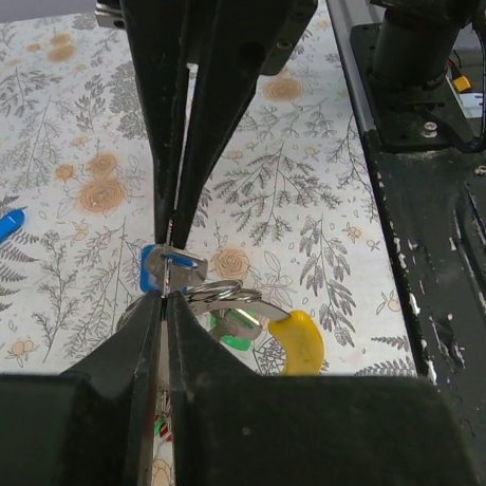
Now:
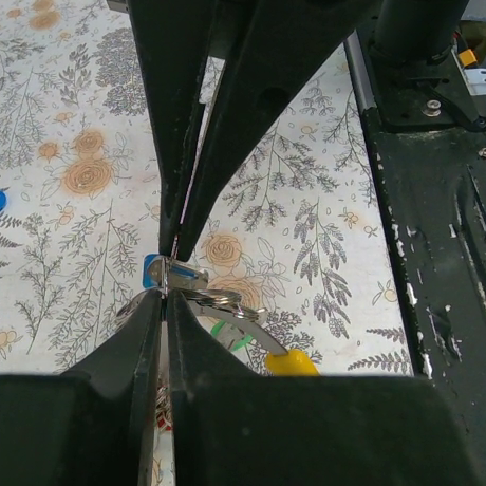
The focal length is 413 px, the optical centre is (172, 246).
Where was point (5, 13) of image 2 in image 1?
[25, 47]
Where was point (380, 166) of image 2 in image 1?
[381, 184]
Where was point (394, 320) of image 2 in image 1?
[398, 329]
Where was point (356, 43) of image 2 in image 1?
[355, 71]
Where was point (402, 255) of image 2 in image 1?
[404, 267]
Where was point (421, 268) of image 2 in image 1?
[422, 280]
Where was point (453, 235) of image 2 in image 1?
[453, 247]
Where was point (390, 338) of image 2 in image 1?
[394, 346]
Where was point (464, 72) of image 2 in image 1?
[459, 96]
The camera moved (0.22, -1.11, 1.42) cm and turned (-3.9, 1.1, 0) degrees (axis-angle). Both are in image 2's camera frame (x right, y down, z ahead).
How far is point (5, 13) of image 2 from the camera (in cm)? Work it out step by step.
Match in image 1: (25, 47)
Lens distortion: small
Without the rotation = (25, 47) rotated by (3.9, -1.1, 0) degrees = (10, 10)
Parallax in x = 10 − 5 = 5 px, too small to triangulate
Depth by eye ≈ 53.4 cm
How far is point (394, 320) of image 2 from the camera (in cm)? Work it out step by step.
Match in image 1: (398, 329)
Lens distortion: small
Without the rotation = (398, 329) rotated by (3.9, -1.1, 0) degrees = (385, 299)
Parallax in y = 299 − 320 = -21 px
Pixels from centre = 299 − 246 = 53 px
Depth = (focal length × move down − pixels from centre × move ahead) ÷ parallax = (413 × (-1.11) − 53 × 1.42) ÷ (-21) = (-458.43 − 75.26) ÷ (-21) = -533.69 ÷ (-21) = 25.4 cm
